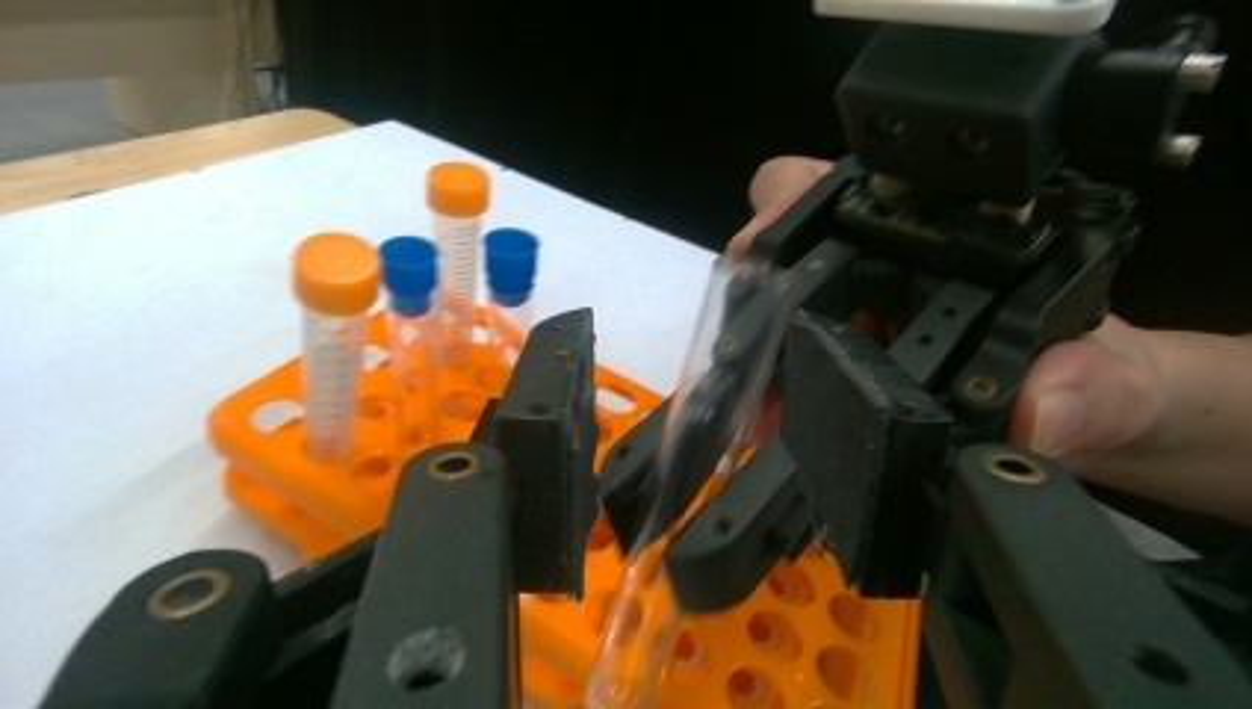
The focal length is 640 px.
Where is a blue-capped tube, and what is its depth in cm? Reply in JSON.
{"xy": [411, 258], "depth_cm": 17.5}
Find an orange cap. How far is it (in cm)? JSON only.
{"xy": [338, 258], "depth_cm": 15.9}
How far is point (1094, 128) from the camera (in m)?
0.123
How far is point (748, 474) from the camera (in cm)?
11.5
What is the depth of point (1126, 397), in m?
0.136
